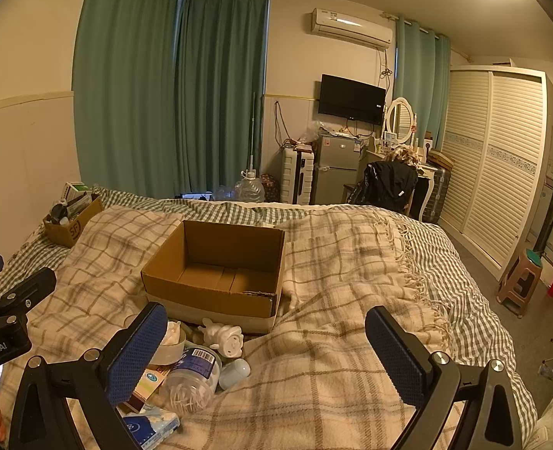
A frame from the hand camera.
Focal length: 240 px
Operator: Which has more distance from the camera: the cardboard box @ (217,270) or the cotton-swab jar @ (192,381)?
Robot: cardboard box
Operator: Based on this photo, what's the distance between the cardboard box @ (217,270) and the spot at pixel (129,311)? (in inches) No need to be exact. Just the number.
Robot: 9
Operator: The spot at pixel (323,77) is how far from the cotton-swab jar @ (192,381)? (in inches) No need to be exact. Just the number.
Robot: 101
